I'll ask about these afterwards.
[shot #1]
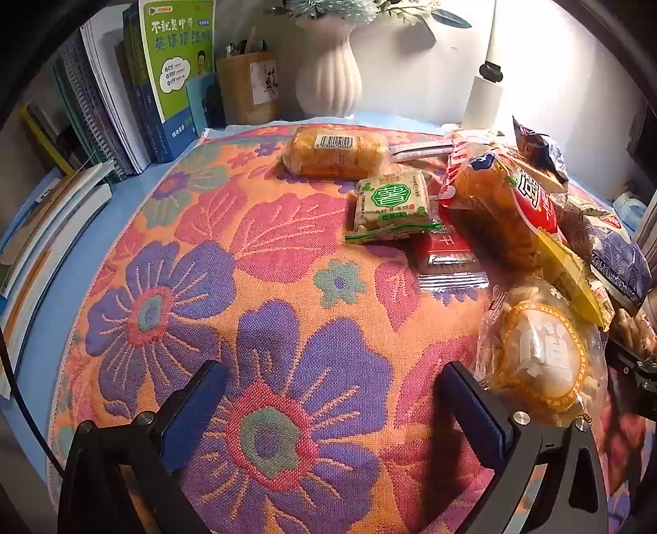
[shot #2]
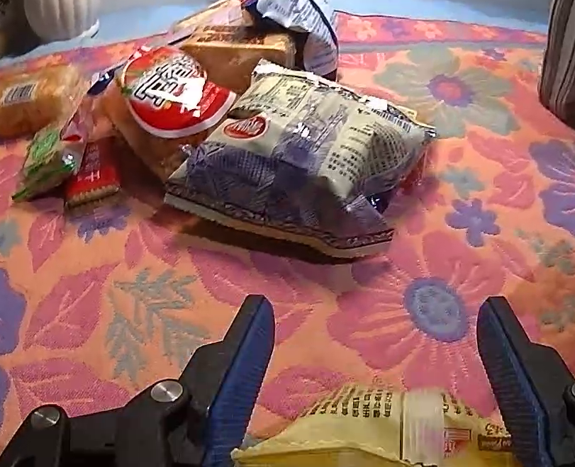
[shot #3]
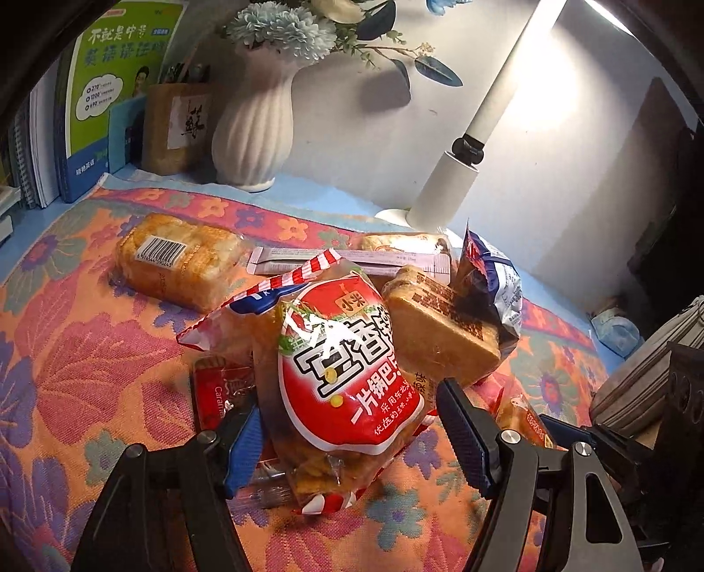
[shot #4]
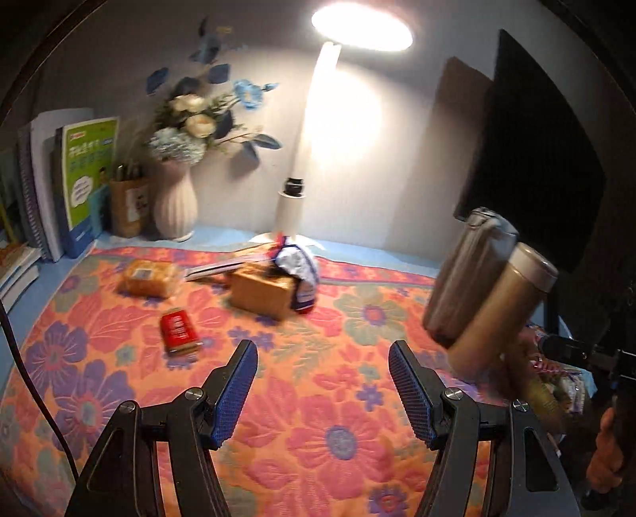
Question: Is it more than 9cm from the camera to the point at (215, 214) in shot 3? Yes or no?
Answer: yes

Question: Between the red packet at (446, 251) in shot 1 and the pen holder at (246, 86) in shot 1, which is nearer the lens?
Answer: the red packet

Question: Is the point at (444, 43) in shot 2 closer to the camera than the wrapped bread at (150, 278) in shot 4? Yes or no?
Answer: no

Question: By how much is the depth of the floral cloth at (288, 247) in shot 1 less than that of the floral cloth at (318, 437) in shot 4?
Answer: 4.7cm

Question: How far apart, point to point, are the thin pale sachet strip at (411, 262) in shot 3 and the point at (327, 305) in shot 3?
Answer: approx. 8.7cm

